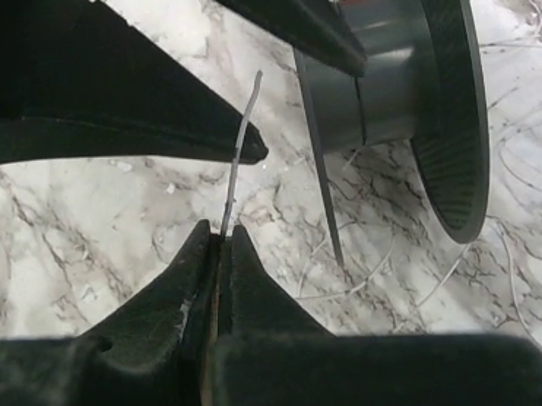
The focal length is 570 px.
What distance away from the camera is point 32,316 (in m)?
0.41

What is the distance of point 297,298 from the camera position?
15.17 inches

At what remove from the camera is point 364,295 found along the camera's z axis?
37.9 centimetres

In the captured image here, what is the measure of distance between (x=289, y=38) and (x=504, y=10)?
0.35 meters

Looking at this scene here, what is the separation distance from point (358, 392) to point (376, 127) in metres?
0.26

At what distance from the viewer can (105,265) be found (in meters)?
0.41

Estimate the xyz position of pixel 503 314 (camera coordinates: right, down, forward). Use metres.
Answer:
(0.144, 0.069, 0.364)

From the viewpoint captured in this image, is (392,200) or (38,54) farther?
(392,200)

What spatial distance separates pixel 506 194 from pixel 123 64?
314mm

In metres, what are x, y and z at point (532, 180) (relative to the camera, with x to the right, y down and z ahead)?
(0.172, -0.015, 0.381)

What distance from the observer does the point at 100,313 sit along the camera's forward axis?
0.40 m

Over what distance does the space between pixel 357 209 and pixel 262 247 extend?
0.229 feet

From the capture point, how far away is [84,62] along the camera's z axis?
12.1 cm

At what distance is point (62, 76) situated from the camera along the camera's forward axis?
11.1cm

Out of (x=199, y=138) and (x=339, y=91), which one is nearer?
(x=199, y=138)

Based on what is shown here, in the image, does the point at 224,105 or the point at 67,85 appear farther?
the point at 224,105

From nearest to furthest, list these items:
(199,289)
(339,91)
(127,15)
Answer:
(199,289) → (339,91) → (127,15)

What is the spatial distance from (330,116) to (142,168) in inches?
7.69

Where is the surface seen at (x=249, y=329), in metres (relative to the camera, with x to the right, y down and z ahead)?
(-0.003, 0.018, 0.082)

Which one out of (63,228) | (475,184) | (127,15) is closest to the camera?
(475,184)

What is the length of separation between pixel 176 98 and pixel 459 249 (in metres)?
0.28

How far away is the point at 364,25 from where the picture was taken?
10.74 inches

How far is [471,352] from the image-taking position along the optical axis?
3.4cm
